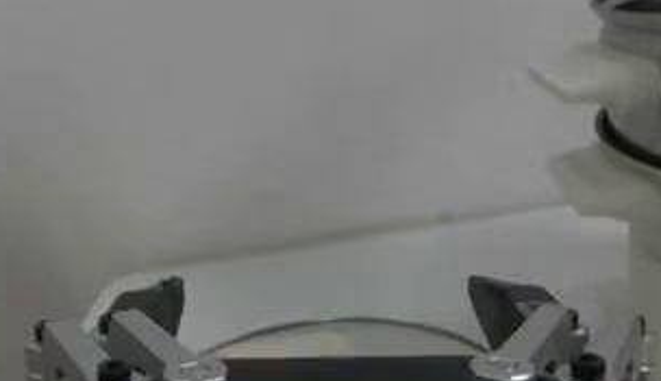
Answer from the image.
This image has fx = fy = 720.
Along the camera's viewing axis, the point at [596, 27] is 65.9 cm out.
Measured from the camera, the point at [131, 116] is 69.6 cm away.
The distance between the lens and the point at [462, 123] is 69.2 cm.
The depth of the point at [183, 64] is 67.8 cm.
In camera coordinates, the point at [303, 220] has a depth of 72.7 cm.
